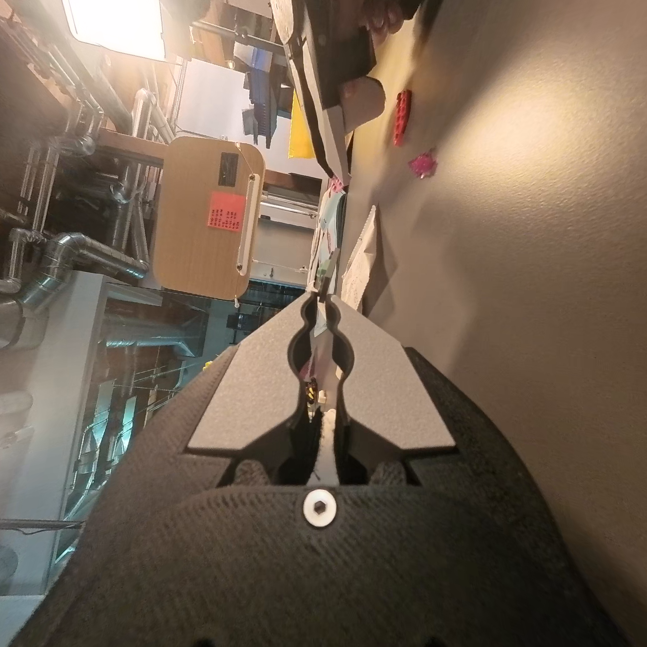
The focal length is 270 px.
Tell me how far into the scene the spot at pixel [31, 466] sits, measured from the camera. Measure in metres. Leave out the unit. 2.470
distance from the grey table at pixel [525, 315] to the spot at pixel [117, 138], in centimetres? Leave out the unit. 380.7
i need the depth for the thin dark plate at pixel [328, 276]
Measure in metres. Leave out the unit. 0.144
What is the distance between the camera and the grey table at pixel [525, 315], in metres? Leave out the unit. 0.085
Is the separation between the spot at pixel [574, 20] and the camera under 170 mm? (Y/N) Y
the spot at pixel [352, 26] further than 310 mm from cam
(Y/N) N
